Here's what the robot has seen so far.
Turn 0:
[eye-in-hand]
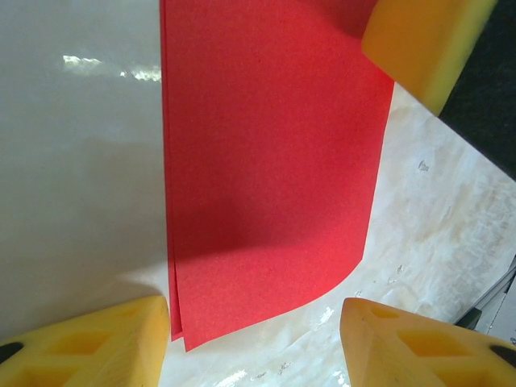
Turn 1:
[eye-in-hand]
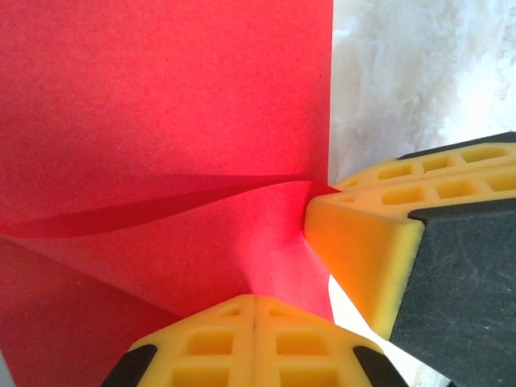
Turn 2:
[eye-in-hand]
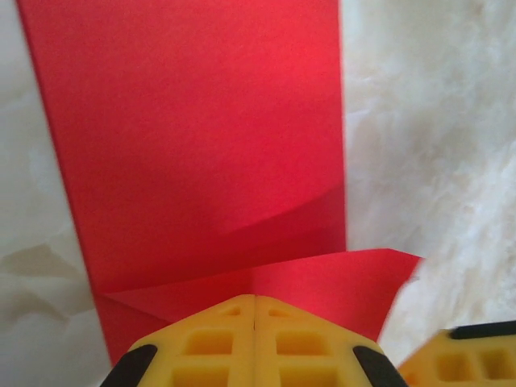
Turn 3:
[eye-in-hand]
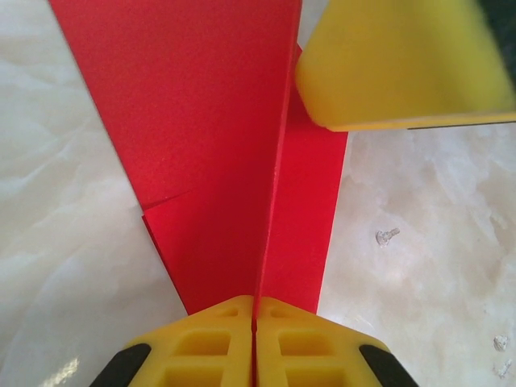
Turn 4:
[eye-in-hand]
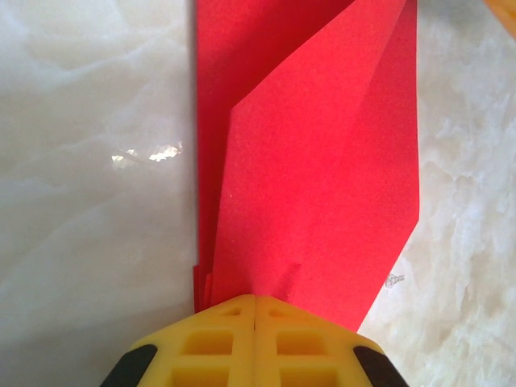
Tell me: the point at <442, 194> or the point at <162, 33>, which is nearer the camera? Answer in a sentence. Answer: The point at <162, 33> is closer.
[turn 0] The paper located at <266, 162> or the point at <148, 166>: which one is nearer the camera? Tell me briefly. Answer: the point at <148, 166>
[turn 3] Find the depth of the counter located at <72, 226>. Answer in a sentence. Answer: I'd estimate 97mm.
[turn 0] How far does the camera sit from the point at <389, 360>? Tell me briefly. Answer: Roughly 63mm from the viewpoint.
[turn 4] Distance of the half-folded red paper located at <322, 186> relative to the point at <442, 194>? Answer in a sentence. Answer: That's roughly 80mm.
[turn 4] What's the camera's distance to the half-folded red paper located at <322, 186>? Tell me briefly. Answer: Depth: 106mm.
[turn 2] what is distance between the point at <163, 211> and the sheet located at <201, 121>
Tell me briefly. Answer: Around 28mm.
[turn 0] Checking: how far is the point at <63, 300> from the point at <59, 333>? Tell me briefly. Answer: roughly 8mm
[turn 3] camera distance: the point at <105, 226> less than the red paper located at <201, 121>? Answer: yes
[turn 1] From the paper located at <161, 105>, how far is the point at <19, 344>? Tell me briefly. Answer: Approximately 56mm.
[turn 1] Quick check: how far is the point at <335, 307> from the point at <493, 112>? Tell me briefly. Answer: Roughly 187mm.
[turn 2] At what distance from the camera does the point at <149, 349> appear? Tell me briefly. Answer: Approximately 63mm.
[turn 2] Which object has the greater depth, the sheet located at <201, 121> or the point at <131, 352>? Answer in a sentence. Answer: That would be the sheet located at <201, 121>.
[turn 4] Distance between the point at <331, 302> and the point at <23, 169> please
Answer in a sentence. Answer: That's roughly 101mm.
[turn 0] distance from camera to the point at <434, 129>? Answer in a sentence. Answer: It's 163mm away.
